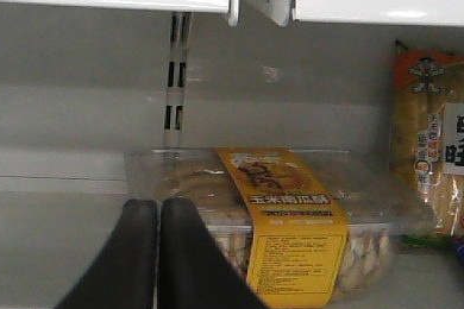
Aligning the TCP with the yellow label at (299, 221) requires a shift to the right.
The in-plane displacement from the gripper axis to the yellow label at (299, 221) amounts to 0.106 meters to the right and 0.176 meters down.
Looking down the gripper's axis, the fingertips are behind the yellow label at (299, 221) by 0.273 meters.
